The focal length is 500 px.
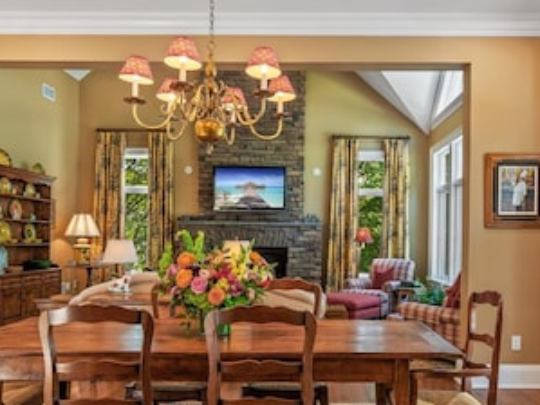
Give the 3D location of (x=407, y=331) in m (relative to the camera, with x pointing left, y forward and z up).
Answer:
(-0.68, 2.39, -0.64)

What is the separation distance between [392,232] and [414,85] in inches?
91.0

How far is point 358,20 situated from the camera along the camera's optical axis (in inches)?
166

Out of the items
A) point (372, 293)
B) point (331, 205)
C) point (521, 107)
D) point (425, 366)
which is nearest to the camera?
point (425, 366)

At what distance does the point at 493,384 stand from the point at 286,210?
6.19 meters

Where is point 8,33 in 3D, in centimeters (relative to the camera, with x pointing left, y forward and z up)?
(216, 450, 139)

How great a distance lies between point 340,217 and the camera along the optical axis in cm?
813

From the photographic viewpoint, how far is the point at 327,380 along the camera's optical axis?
6.55ft

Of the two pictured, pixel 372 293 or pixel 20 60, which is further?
pixel 372 293

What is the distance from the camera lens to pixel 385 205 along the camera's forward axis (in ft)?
26.8

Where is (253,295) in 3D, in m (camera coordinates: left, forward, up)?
(0.07, 2.33, -0.44)

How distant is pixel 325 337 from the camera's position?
7.47 ft

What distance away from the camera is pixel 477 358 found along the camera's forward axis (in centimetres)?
407

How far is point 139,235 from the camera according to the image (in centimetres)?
861

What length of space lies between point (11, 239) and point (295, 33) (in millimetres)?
4325

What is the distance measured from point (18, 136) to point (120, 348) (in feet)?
19.3

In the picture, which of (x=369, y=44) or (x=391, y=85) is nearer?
(x=369, y=44)

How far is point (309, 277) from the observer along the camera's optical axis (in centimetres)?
810

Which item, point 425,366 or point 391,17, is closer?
point 425,366

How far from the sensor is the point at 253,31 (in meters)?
4.33

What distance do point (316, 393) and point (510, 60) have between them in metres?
3.21

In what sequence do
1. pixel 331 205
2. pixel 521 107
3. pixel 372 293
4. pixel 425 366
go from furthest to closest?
pixel 331 205
pixel 372 293
pixel 521 107
pixel 425 366

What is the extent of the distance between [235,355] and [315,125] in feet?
22.6
